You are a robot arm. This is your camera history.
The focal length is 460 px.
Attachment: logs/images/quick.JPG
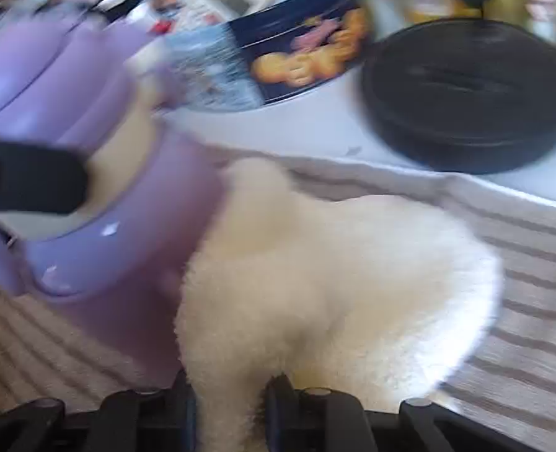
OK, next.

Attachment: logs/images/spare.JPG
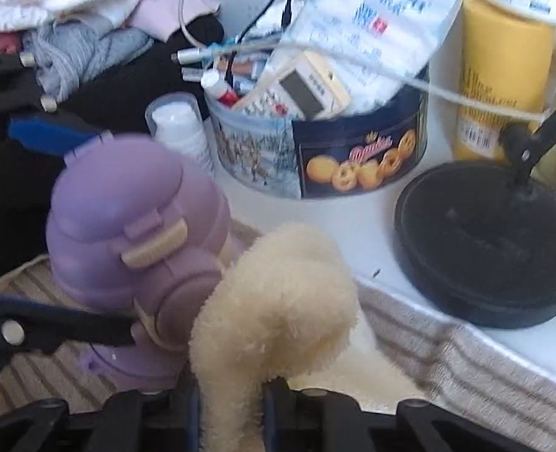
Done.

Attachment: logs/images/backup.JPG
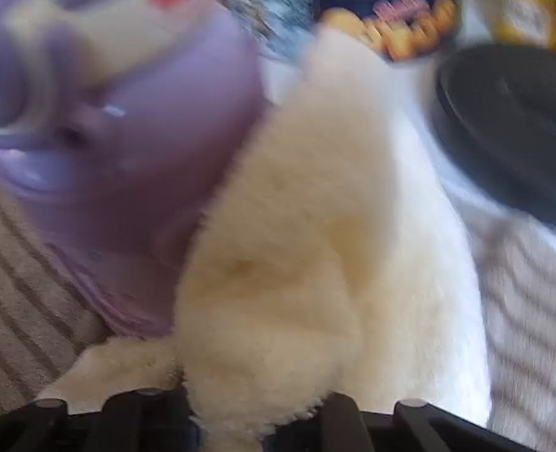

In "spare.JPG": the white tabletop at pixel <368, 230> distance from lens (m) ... 0.381
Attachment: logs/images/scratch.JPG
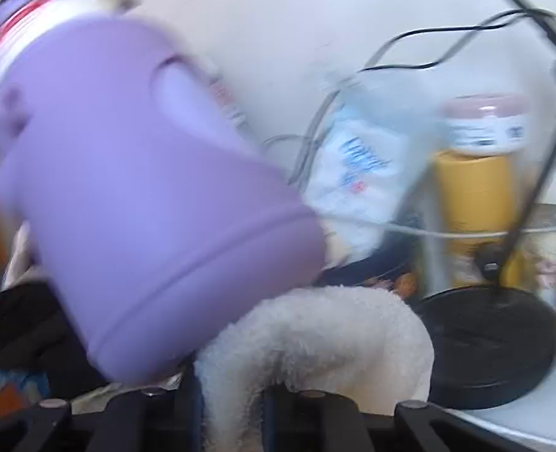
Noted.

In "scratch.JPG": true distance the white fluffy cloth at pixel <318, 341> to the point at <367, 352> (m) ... 0.020
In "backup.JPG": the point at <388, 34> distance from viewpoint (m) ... 0.297
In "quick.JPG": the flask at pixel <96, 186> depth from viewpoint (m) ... 0.127
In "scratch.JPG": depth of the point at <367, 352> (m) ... 0.120
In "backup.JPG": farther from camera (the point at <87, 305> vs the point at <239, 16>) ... point at <239, 16>
